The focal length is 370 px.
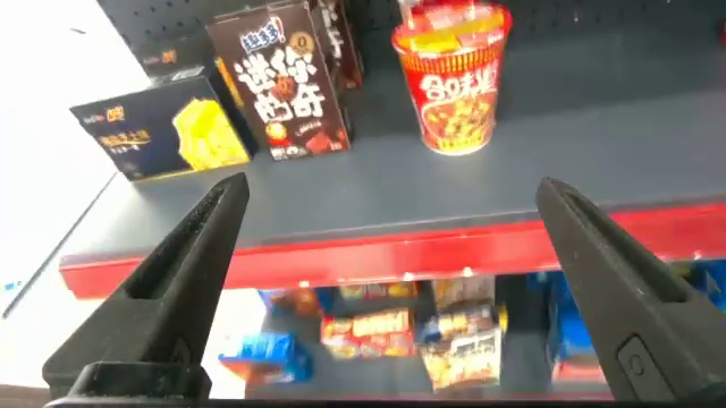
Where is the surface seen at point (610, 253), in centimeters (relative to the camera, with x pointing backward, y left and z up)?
(-9.0, -6.2, -1.0)

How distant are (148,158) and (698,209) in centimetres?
50.5

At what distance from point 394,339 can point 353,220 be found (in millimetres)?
360

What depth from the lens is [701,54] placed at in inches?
14.80

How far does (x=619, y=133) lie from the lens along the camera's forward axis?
1.056 feet

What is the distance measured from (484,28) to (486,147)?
10.6cm

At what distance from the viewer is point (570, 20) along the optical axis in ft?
1.460

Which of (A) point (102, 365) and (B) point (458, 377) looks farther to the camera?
(B) point (458, 377)

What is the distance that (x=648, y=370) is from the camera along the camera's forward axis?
74mm

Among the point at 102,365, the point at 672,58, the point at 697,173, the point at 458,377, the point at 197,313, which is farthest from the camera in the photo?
the point at 458,377

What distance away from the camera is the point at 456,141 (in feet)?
1.091

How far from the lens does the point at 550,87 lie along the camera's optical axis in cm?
38.8

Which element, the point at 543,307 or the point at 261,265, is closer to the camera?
the point at 261,265

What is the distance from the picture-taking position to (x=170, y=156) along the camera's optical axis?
16.23 inches

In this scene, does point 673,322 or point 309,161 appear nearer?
point 673,322

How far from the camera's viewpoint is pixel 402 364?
64.3 centimetres

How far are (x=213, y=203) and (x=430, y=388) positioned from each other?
606 millimetres

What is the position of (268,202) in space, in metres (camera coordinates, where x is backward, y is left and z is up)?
(-0.360, 0.088, 0.008)

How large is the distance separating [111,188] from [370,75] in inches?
13.80

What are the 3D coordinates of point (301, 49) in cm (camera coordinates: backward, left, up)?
(-30.8, 4.8, 13.5)

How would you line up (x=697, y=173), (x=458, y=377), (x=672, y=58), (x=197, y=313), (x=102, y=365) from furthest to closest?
(x=458, y=377) → (x=672, y=58) → (x=697, y=173) → (x=197, y=313) → (x=102, y=365)

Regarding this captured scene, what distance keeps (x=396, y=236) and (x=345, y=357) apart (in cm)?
43.7

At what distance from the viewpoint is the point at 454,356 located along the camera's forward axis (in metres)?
0.520
